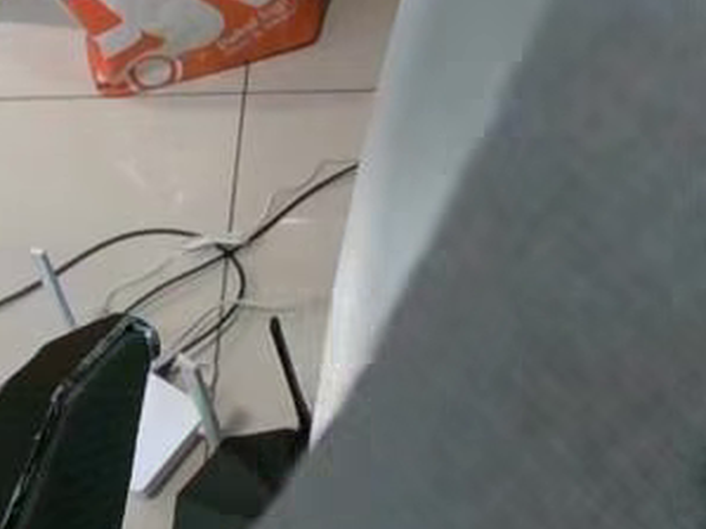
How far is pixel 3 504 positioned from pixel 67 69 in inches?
46.89

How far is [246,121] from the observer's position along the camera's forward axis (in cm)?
113.2

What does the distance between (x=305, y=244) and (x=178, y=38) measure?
29.2 centimetres

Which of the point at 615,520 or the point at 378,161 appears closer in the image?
the point at 615,520

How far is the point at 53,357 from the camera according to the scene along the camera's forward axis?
0.323 feet

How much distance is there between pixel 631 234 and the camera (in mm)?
212

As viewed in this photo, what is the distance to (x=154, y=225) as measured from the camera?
1053 mm

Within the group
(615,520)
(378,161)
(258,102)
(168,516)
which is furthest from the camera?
(258,102)

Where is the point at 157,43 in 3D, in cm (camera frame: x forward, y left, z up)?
(111.0, 22.2, 25.2)

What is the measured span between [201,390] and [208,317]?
162 mm

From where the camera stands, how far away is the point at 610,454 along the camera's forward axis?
19.9 cm

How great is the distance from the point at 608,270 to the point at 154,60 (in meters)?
0.991

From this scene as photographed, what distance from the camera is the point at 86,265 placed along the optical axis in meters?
1.027

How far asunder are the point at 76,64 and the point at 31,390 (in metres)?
1.180

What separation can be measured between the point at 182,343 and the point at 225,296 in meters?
0.066

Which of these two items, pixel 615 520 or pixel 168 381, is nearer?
pixel 615 520

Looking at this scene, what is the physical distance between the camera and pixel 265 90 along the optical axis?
1.159 metres

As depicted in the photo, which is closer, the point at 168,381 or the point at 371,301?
the point at 371,301

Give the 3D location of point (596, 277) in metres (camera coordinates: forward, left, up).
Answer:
(0.215, -0.054, -0.003)

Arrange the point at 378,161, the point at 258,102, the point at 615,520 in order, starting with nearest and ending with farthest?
the point at 615,520 < the point at 378,161 < the point at 258,102

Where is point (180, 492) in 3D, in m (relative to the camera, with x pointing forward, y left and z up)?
(0.877, 0.153, -0.203)

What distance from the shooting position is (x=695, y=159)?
0.209 m

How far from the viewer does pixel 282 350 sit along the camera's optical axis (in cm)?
95.8
